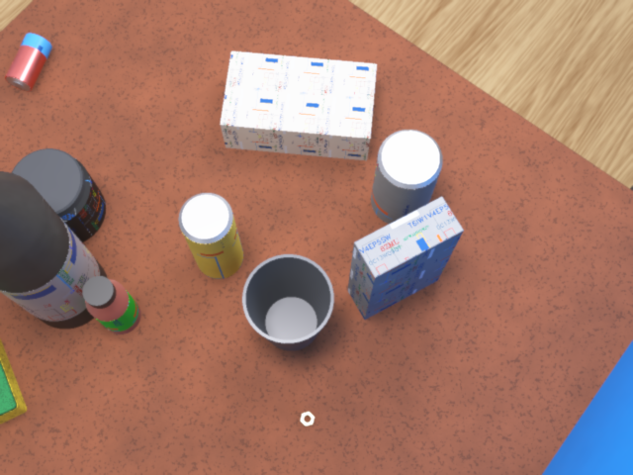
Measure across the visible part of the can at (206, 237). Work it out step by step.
Actual span ≈ 4.8 cm
Opposite edges: (188, 243), (235, 228)
Apparent span = √((235 - 188)² + (243 - 228)²) = 49 px
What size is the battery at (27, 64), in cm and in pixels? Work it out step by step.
Actual span ≈ 6.7 cm
Opposite edges: (16, 87), (41, 37)
Apparent span = √((41 - 16)² + (87 - 37)²) = 56 px
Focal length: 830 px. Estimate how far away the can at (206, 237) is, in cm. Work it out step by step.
Distance = focal length · actual span / apparent span = 830 · 4.8 / 49 = 81.3 cm
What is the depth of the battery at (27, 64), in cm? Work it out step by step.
Distance = focal length · actual span / apparent span = 830 · 6.7 / 56 = 99.3 cm
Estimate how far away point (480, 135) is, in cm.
98.1
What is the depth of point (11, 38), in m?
1.02
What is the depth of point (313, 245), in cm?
93.7
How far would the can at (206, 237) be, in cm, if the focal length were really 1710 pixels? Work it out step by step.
Distance = focal length · actual span / apparent span = 1710 · 4.8 / 49 = 167.5 cm
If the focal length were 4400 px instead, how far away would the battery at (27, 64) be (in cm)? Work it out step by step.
Distance = focal length · actual span / apparent span = 4400 · 6.7 / 56 = 526.4 cm
